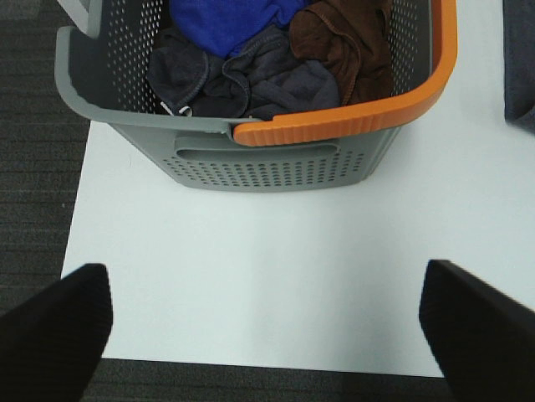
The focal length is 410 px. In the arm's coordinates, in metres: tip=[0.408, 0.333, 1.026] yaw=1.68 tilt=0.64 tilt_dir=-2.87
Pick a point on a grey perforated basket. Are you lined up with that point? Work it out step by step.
Grey perforated basket: at (101, 64)
Spot straight below the gripper: (295, 295)
Gap right in the image ≈ -0.145 m
Gap up in the image ≈ 0.173 m
Image right, in the arm's axes = (cos(yaw), sin(yaw)) = (cos(1.68), sin(1.68)) = (-0.109, 0.994)
Image up, in the arm's axes = (-sin(yaw), cos(yaw)) = (-0.994, -0.109)
Move = gap right × image right + gap up × image up = -0.145 × (-0.109, 0.994) + 0.173 × (-0.994, -0.109) = (-0.156, -0.163) m
New position = tip + move = (0.408, 0.333) + (-0.156, -0.163) = (0.252, 0.170) m
Length of the move = √((-0.156)² + (-0.163)²) = 0.226 m
Lined up (within 0.02 m)? 0.226 ≥ 0.02, so no
